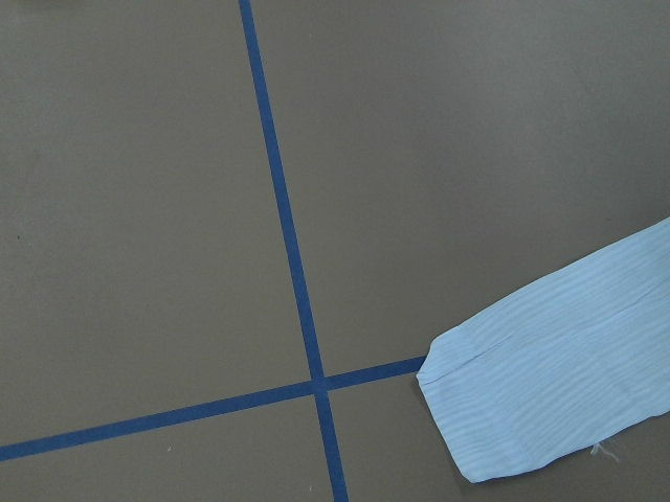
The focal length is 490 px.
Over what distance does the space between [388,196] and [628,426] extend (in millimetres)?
248

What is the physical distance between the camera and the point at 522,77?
16.76 inches

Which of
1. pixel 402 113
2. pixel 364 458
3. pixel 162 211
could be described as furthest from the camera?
pixel 402 113

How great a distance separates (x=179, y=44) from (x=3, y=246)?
22.1 cm

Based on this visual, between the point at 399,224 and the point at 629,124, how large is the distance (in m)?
0.221

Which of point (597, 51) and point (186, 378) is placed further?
point (597, 51)

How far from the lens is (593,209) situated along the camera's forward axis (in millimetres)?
398

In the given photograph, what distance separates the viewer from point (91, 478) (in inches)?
13.46

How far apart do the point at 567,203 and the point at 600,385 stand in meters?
0.144

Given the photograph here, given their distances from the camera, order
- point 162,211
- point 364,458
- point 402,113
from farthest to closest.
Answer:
point 402,113, point 162,211, point 364,458

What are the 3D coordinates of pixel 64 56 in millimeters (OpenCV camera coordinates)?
(-235, -171, 421)

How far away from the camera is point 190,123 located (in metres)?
0.409

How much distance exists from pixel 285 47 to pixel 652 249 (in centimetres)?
35.0

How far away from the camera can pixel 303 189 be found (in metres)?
0.397

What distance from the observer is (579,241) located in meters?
0.391

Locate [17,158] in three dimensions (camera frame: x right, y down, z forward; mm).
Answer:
(-261, -78, 398)

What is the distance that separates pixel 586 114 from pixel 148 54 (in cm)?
38.3

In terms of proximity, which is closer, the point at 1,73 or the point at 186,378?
the point at 186,378

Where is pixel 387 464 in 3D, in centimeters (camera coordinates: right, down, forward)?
(3.7, 15.1, 34.8)

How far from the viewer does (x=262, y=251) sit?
38.4 cm

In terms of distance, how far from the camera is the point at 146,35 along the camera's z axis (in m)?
0.428

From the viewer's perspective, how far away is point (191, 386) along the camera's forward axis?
0.358 meters
